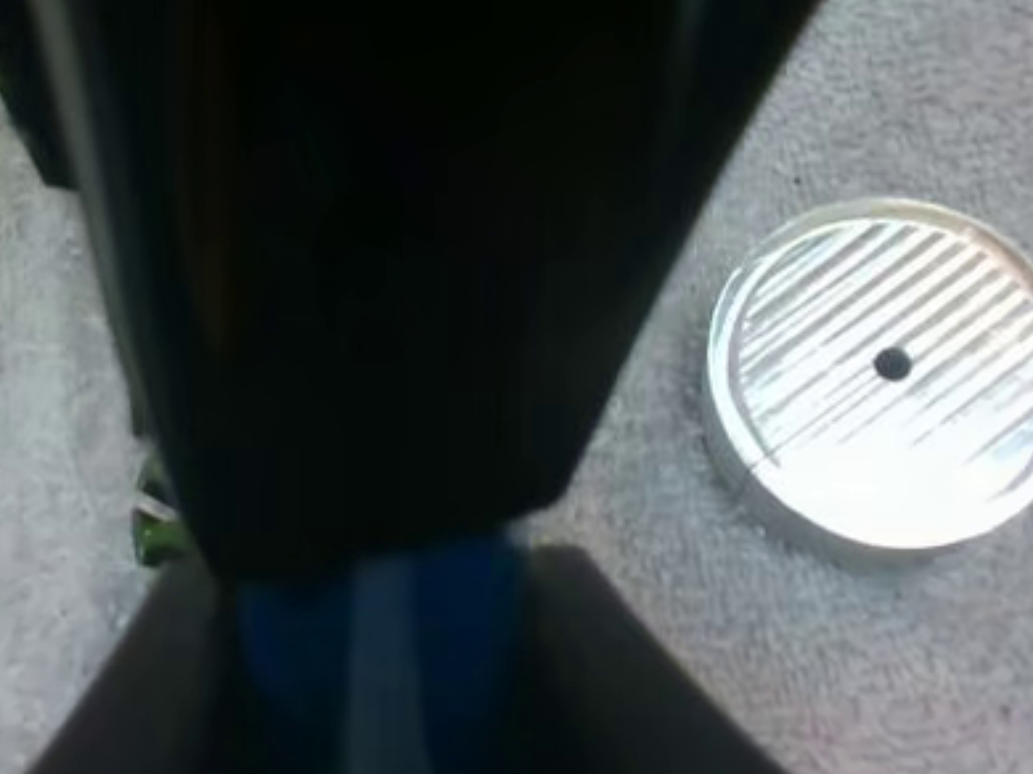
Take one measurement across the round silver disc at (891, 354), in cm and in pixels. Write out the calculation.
Actual size ≈ 4.9 cm
Edge pixels: (891, 200), (891, 555)
Size in pixels = 555 − 200 = 355 px
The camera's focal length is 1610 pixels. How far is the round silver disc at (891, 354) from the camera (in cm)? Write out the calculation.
Distance = focal length × actual size / size in pixels = 1610 × 4.9 / 355 = 22.2 cm
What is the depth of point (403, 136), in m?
0.060
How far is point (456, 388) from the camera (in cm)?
6.8
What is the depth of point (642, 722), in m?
0.070
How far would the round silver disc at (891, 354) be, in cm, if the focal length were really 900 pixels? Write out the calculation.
Distance = focal length × actual size / size in pixels = 900 × 4.9 / 355 = 12.4 cm
